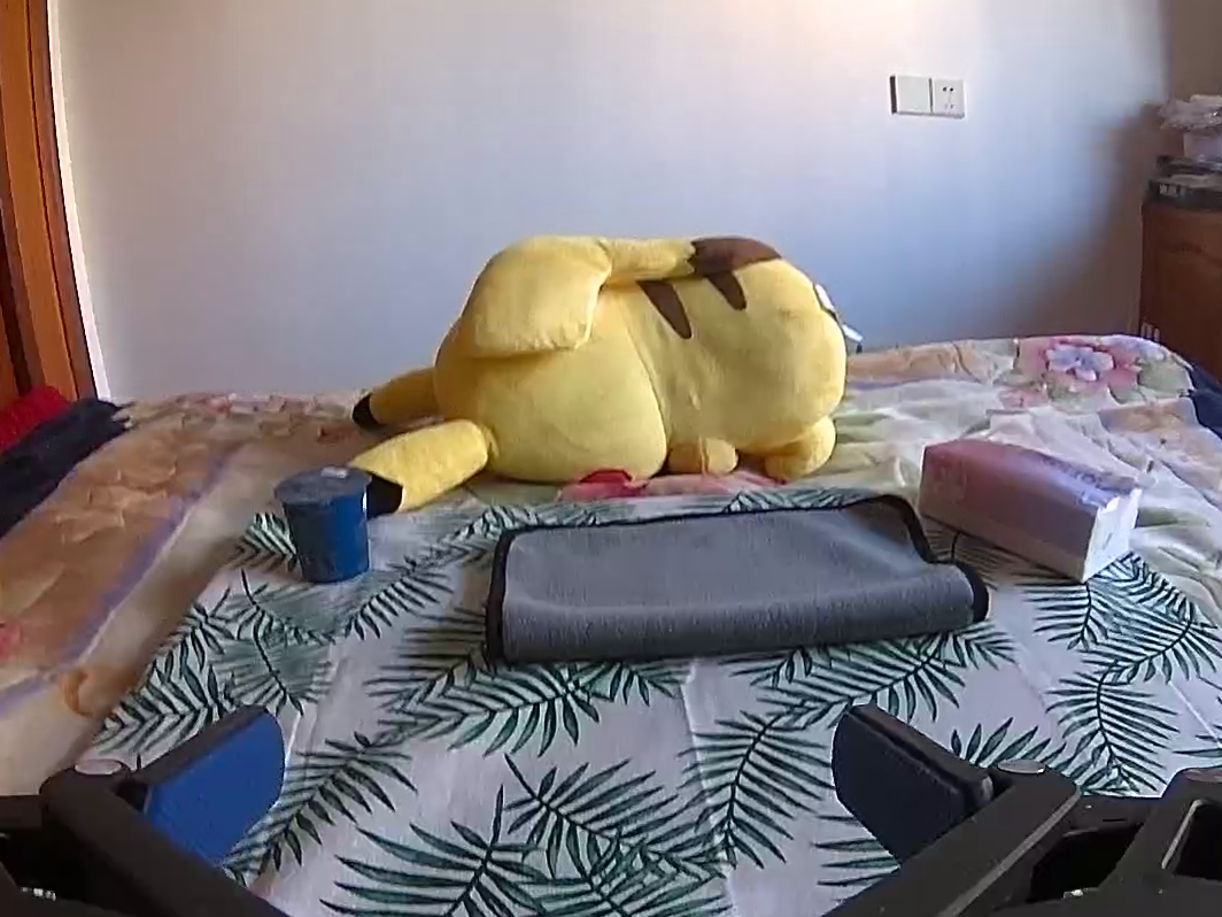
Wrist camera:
[request] Is it wrong to say that the blue cup sits left of the yellow plush toy from the camera's point of view?
(A) no (B) yes
[reply] A
[request] After a 180-degree roll of the camera about its lens axis, is the blue cup pictured to the right or left of the yellow plush toy?
(A) right (B) left
[reply] A
[request] When a scanner sweeps this picture from top to bottom, does it reach the blue cup earlier than the yellow plush toy?
(A) no (B) yes
[reply] A
